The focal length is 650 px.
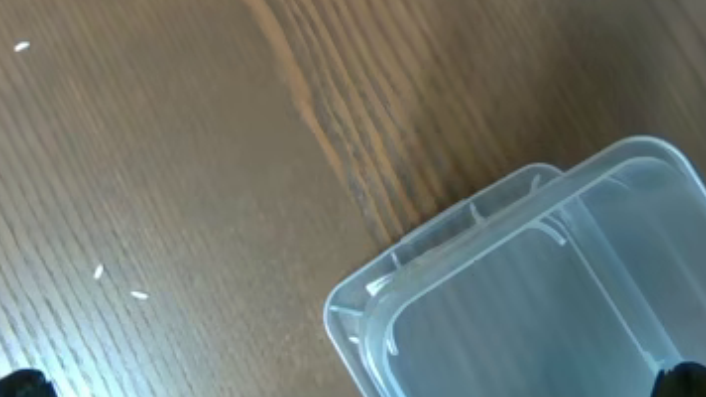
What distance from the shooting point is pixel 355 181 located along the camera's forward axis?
0.317 m

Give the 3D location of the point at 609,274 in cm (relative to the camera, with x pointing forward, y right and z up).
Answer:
(32.5, 12.9, -3.8)

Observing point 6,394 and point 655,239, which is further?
point 655,239

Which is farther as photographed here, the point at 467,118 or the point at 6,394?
the point at 467,118

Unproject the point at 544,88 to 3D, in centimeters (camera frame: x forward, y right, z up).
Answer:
(33.7, 10.1, 5.8)

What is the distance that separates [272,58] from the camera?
0.318 metres

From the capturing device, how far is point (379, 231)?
1.037ft

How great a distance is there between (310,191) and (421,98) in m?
0.074

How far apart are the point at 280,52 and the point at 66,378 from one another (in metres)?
0.181

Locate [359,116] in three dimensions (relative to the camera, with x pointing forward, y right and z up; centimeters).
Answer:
(32.1, 0.3, 4.1)

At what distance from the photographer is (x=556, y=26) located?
0.343 meters

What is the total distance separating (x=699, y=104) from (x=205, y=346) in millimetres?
289

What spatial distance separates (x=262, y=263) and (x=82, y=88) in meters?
0.119

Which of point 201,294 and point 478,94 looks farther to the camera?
point 478,94

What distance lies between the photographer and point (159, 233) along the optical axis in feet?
0.989

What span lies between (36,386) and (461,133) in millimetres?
264

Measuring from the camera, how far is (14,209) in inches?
11.55

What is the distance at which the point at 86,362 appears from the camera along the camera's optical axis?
0.954 feet

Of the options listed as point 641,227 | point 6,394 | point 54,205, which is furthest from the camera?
point 641,227

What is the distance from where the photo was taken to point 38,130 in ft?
0.980

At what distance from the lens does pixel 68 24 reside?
1.004 ft

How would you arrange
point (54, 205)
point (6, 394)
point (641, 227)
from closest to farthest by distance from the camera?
point (6, 394), point (54, 205), point (641, 227)

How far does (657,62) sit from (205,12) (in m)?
0.243
